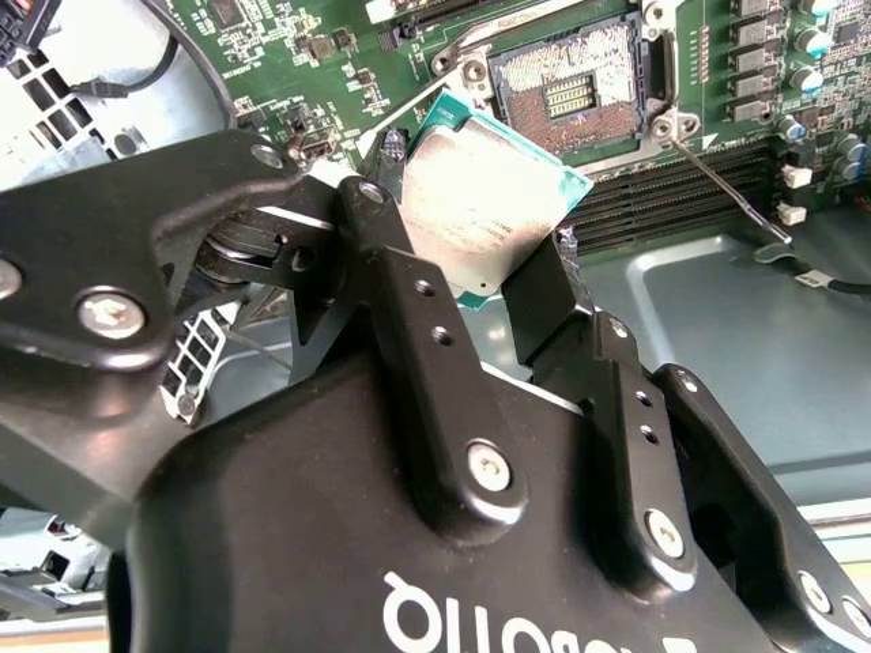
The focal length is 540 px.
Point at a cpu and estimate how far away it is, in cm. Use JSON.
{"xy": [479, 203], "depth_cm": 14.7}
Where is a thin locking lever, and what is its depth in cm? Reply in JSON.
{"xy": [746, 207], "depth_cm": 20.4}
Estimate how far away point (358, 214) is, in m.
0.11
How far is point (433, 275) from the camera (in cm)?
9.8
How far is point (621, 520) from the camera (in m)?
0.07
